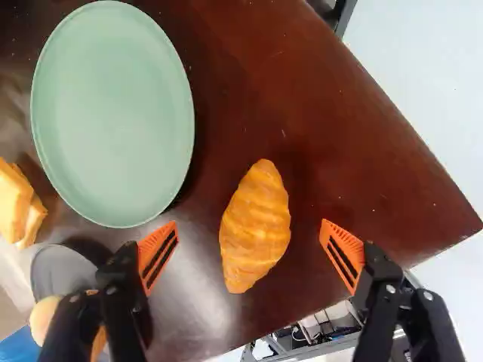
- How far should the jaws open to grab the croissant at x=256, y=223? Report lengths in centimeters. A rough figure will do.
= 7
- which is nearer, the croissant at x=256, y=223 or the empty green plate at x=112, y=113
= croissant
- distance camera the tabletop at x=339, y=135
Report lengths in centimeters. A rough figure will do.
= 16
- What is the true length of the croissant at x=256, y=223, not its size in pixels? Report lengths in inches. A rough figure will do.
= 5
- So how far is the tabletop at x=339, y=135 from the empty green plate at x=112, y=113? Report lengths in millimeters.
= 255
